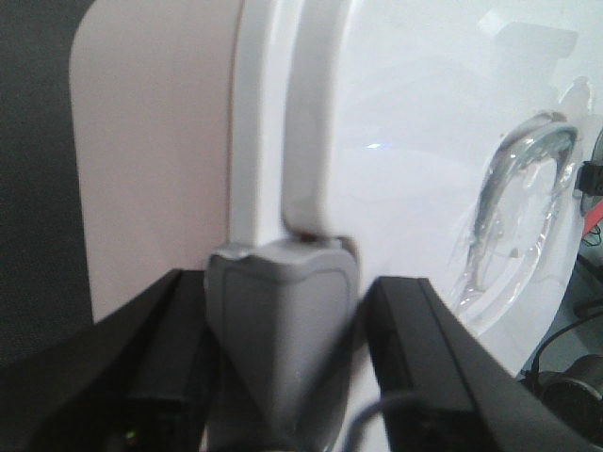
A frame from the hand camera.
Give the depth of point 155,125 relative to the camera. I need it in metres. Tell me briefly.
The range from the camera to point 155,125 is 0.100 metres.
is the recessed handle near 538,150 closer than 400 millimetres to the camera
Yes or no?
Yes.
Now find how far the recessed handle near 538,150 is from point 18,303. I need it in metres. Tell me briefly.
Going straight from point 18,303 to the recessed handle near 538,150 covers 0.300 metres.
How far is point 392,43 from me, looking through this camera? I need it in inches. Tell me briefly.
The z-distance from the camera to point 392,43 is 3.7 inches.
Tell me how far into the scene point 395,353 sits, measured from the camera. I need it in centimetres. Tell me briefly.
Point 395,353 sits 8.7 centimetres from the camera.
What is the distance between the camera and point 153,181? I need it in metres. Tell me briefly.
Point 153,181 has a depth from the camera of 0.106 metres.
